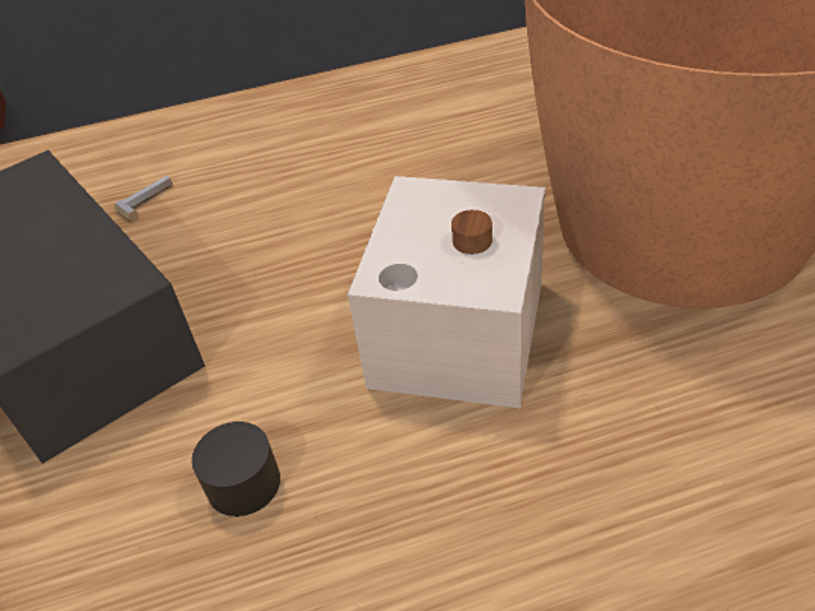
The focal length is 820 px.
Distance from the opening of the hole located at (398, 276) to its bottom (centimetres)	1.3
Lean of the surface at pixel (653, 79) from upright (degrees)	4
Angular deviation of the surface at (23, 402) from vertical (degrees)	0
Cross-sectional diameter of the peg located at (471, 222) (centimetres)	2.0
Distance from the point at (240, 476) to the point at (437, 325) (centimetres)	11.8
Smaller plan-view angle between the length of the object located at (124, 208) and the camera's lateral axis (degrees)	45
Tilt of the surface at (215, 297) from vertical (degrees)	90
